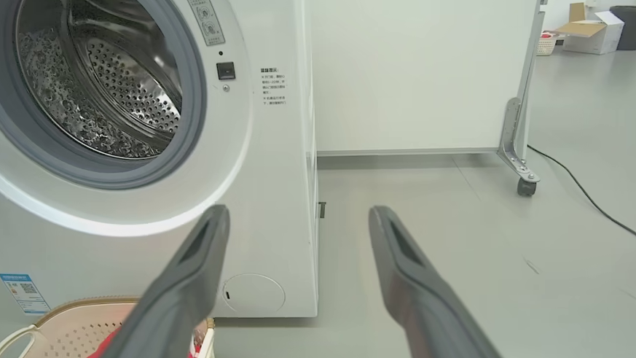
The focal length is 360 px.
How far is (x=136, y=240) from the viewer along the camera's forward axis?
543mm

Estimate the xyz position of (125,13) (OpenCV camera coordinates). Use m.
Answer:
(-0.408, -0.351, 0.742)

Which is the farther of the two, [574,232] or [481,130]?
[481,130]

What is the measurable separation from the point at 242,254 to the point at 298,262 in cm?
9.2

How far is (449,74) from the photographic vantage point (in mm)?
1068

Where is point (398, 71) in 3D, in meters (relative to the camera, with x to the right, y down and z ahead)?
(0.224, -0.307, 1.068)

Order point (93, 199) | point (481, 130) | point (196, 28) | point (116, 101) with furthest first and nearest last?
point (481, 130), point (116, 101), point (93, 199), point (196, 28)

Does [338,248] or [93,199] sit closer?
[93,199]

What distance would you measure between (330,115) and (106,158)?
0.70 metres

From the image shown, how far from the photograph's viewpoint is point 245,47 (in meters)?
0.43

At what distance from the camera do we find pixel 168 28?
42.8 cm

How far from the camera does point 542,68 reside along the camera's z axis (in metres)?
2.41

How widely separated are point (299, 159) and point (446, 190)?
2.395 ft

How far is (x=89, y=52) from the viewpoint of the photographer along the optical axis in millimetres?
780

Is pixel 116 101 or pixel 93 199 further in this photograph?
pixel 116 101

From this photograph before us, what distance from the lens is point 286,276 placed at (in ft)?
1.93

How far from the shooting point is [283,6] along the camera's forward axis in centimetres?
41.0

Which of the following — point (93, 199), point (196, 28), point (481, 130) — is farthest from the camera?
point (481, 130)

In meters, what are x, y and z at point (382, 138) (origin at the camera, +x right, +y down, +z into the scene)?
(0.198, -0.126, 1.160)

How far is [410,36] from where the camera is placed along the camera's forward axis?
1.03 metres

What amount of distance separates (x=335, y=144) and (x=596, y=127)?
3.539ft

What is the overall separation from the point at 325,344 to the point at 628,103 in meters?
1.91

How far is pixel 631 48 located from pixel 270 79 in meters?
3.52
